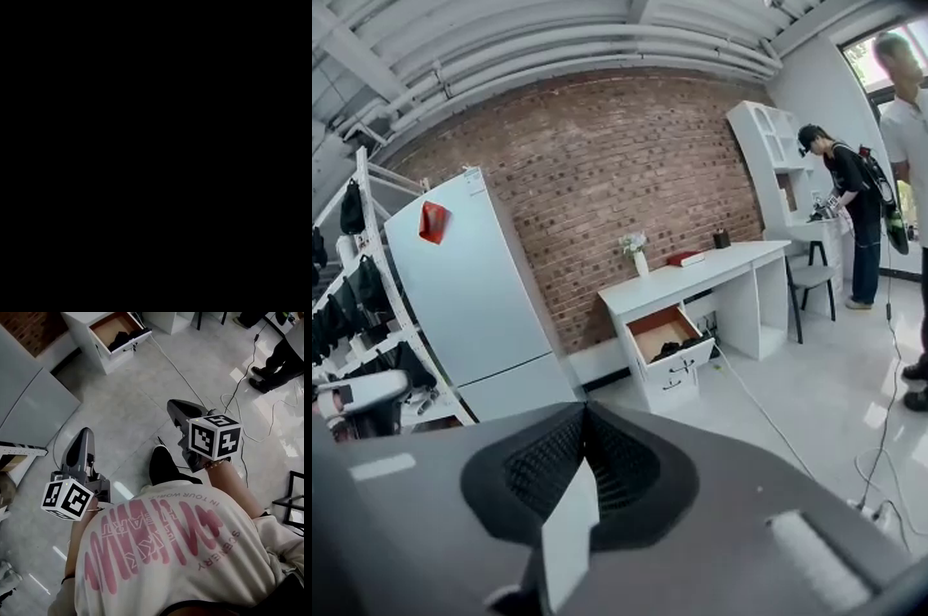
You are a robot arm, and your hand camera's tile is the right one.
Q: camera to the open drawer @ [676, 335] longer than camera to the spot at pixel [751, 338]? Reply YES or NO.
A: NO
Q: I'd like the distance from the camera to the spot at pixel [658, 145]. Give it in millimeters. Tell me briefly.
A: The estimated depth of the spot at pixel [658, 145] from the camera is 1331 mm.
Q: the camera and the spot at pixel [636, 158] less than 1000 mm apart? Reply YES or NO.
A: NO
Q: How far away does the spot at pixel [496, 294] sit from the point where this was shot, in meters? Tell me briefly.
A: Looking through the camera, the spot at pixel [496, 294] is about 0.693 m away.
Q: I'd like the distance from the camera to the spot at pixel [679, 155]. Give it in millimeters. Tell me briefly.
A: From where the picture was taken, the spot at pixel [679, 155] is about 1395 mm away.
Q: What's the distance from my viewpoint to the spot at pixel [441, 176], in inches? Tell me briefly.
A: Seen from the camera, the spot at pixel [441, 176] lies at a depth of 37.0 in.
